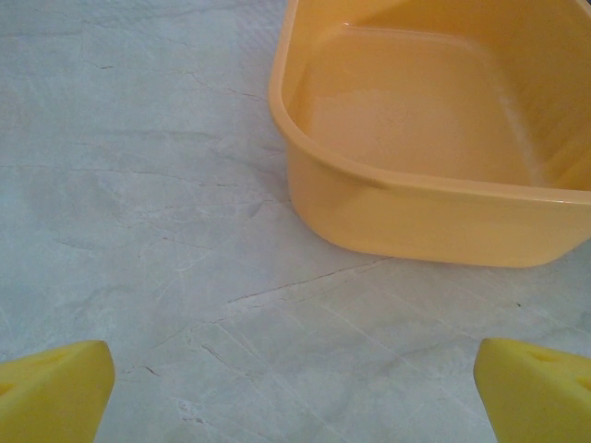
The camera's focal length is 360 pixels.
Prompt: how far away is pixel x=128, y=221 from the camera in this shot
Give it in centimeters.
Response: Relative to the camera, pixel x=128, y=221 sits at a depth of 18.3 centimeters.

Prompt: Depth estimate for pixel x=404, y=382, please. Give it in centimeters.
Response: From where the picture was taken, pixel x=404, y=382 is about 14.0 centimeters away.

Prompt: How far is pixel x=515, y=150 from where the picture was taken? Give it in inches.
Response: Pixel x=515, y=150 lies at roughly 8.6 inches from the camera.

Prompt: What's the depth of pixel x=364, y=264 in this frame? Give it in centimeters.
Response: The distance from the camera to pixel x=364, y=264 is 17.1 centimeters.

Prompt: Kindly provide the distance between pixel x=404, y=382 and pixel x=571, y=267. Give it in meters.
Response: A straight line from pixel x=404, y=382 to pixel x=571, y=267 would be 0.105 meters long.

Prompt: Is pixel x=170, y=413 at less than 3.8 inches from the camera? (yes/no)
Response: No.

